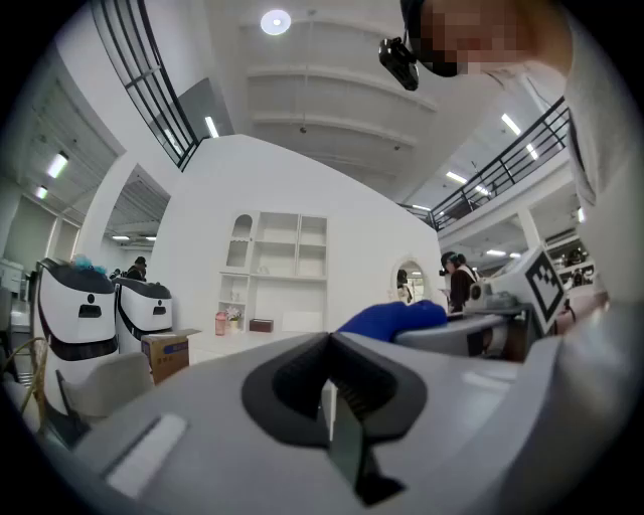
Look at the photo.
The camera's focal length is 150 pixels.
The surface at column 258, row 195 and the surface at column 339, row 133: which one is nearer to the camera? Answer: the surface at column 258, row 195
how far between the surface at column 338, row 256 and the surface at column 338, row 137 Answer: 4.74 meters
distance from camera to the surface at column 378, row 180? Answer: 5.69 meters
